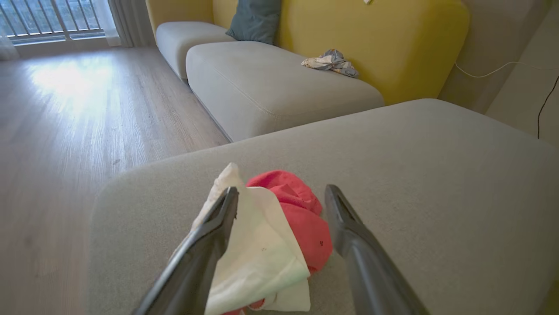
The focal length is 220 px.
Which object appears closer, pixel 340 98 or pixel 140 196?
pixel 140 196

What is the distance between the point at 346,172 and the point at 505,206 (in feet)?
0.892

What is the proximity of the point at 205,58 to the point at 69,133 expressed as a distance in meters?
0.840

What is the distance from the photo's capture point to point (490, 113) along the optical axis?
0.827 meters

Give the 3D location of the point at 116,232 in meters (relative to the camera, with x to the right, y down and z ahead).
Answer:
(-0.228, 0.105, 0.299)

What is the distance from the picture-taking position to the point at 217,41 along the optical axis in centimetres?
146.1

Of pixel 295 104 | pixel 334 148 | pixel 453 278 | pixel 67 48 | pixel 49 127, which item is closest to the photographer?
pixel 453 278

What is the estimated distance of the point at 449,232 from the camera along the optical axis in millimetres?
309

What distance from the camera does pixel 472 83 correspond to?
81.4 cm

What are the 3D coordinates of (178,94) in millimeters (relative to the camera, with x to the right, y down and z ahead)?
(-721, -458, 1549)

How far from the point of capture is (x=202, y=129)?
119.7 cm

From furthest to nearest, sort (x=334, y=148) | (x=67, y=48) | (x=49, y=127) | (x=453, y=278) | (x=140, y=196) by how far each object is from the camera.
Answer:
(x=67, y=48) > (x=49, y=127) > (x=334, y=148) > (x=140, y=196) > (x=453, y=278)

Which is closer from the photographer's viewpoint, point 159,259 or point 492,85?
point 159,259

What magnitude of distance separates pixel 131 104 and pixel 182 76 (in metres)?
0.378

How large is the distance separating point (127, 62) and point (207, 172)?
244.0 cm

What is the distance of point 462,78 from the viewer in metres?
0.831

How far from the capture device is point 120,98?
1.471m

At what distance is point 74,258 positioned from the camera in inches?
24.16

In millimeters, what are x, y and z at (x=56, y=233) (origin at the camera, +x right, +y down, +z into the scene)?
(-717, 243, 673)

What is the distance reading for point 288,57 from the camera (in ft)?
3.443

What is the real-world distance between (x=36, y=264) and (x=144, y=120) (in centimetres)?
83.6

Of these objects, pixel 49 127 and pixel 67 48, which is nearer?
pixel 49 127

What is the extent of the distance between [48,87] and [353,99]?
7.349 ft
